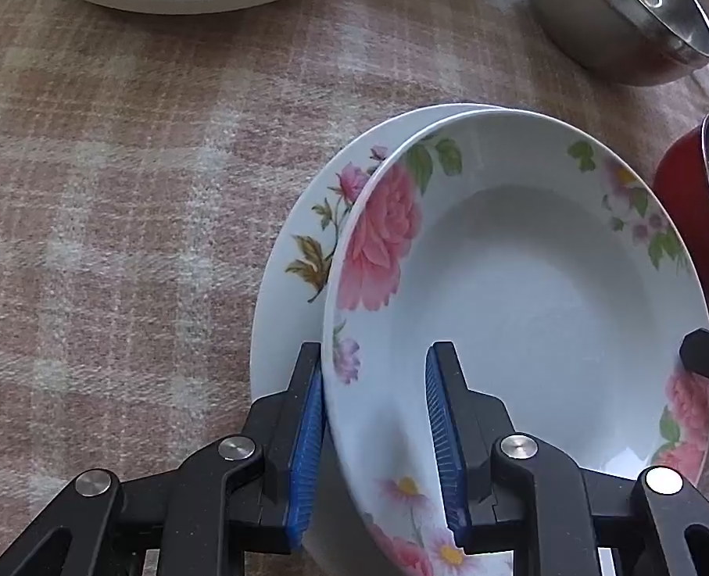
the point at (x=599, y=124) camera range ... 24.1 centimeters
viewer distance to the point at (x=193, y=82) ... 16.6 centimeters
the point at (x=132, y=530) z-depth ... 6.9 centimeters
